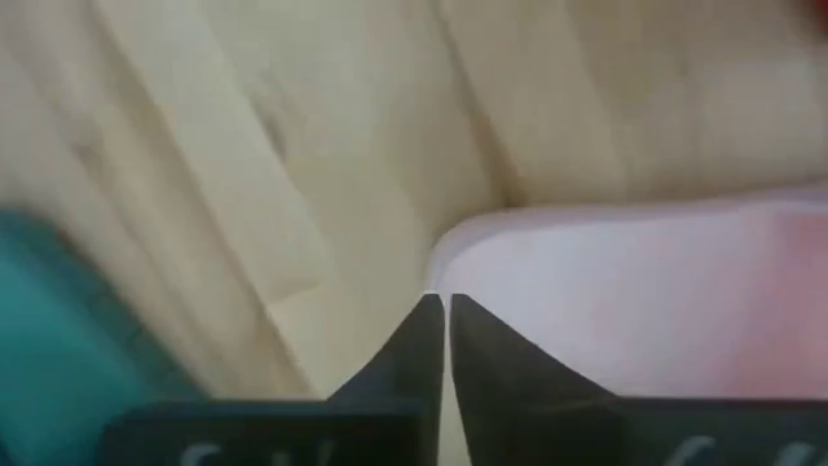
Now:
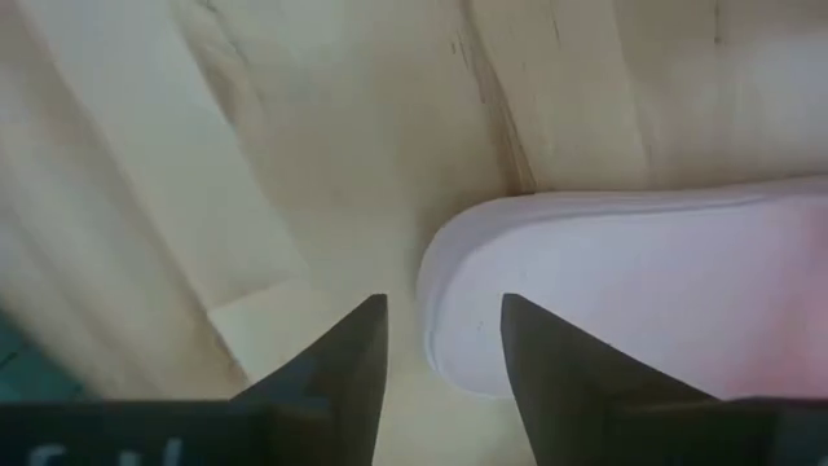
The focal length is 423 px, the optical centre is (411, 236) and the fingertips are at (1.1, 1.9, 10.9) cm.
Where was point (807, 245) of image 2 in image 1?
[779, 248]
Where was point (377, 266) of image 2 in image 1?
[393, 266]
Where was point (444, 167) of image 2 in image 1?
[445, 189]
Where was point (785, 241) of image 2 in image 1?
[755, 244]
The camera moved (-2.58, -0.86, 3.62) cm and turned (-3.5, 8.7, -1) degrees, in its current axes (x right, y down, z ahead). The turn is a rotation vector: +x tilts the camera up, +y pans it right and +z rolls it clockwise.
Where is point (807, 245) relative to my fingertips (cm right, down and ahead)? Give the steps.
In image 1: (779, 248)
Lens distortion: small
Corrected for the turn = (779, 248) rotated by (3.5, -8.7, 1) degrees = (679, 227)
Parallax in x = 679 - 807 = -128 px
Pixels from centre = 679 - 411 = 268 px
Depth = (focal length * move right - pixels from centre * move ahead) / parallax = (423 * (-2.58) - 268 * 3.62) / (-128) = (-1091.34 - 970.16) / (-128) = -2061.5 / (-128) = 16.1 cm
Right of the camera: about 15.3 cm
Down from the camera: about 0.3 cm
From the fingertips = (right, down, depth) - fingertips = (15.3, 0.3, 16.1) - (1.1, 1.9, 10.9) = (14.2, -1.6, 5.2) cm
Between the fingers? no
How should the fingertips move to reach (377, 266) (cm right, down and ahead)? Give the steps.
In image 1: (393, 266)
Lens distortion: small
Corrected for the turn = (393, 266) rotated by (3.5, -8.7, 1) degrees = (328, 239)
Parallax in x = 328 - 377 = -49 px
Pixels from centre = 328 - 411 = -83 px
Depth = (focal length * move right - pixels from centre * move ahead) / parallax = (423 * (-2.58) - (-83) * 3.62) / (-49) = (-1091.34 - (-300.46)) / (-49) = -790.88 / (-49) = 16.1 cm
Right of the camera = (x - centre x) * depth / focal length = (377 - 411) * 16.1 / 423 = -1.3 cm
Down from the camera = (y - centre y) * depth / focal length = (266 - 236) * 16.1 / 423 = 1.1 cm
From the fingertips = (right, down, depth) - fingertips = (-1.3, 1.1, 16.1) - (1.1, 1.9, 10.9) = (-2.4, -0.8, 5.2) cm
Between the fingers? no
